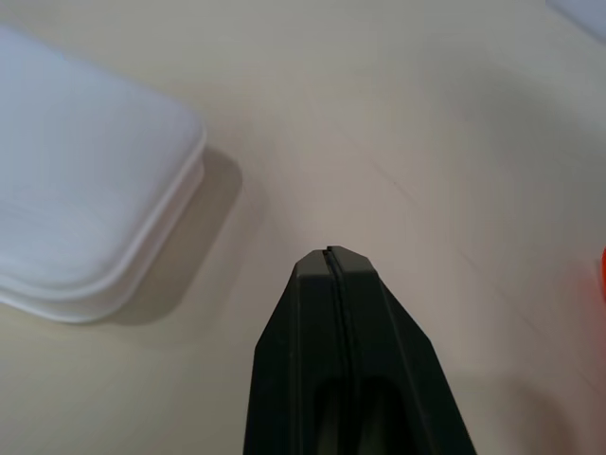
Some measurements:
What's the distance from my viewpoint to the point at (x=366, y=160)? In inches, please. Roughly 7.9 inches from the viewpoint.
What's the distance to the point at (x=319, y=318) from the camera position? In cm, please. About 6.5 centimeters from the camera.
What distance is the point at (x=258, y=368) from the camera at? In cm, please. 6.1 centimeters, roughly.
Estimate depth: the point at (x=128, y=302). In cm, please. Approximately 12.8 centimeters.
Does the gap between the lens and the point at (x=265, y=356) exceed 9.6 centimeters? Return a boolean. False
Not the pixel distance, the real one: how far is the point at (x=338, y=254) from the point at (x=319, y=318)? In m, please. I get 0.026 meters.
